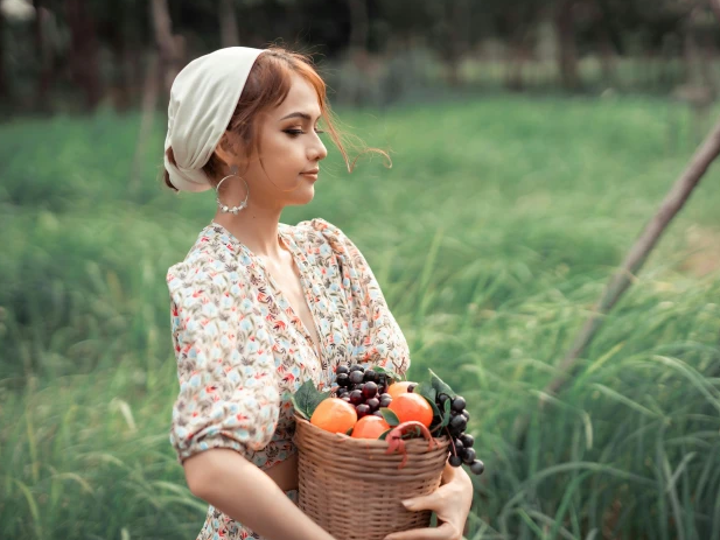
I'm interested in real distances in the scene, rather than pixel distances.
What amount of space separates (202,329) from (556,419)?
1.60 metres

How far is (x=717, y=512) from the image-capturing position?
2.04 metres

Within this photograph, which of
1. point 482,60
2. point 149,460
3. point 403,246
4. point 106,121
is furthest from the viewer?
point 482,60

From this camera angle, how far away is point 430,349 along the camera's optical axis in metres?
2.90

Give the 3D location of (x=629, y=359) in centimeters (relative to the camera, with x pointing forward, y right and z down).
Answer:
(236, 82, 27)

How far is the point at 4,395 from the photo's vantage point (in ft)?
10.3

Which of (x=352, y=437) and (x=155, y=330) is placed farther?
(x=155, y=330)

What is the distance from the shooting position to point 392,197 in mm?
5751

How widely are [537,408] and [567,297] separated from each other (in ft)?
3.51

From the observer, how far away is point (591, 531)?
6.90 feet

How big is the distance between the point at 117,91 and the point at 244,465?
17402 mm

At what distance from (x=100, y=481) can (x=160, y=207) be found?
11.2 ft

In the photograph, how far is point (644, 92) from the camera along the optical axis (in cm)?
1897

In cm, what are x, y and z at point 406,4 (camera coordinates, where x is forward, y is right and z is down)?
(2441, 147, -835)

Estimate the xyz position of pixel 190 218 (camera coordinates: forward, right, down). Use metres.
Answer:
(5.24, -1.12, -0.34)

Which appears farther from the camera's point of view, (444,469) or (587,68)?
(587,68)

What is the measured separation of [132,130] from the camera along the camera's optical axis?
8726 millimetres

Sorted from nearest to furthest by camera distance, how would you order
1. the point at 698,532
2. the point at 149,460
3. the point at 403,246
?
the point at 698,532, the point at 149,460, the point at 403,246

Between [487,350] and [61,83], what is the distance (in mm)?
18829

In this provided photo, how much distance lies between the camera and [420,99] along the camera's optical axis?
18658mm

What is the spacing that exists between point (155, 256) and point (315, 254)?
10.1 feet

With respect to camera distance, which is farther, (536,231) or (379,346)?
(536,231)

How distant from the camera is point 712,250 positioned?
15.9 ft
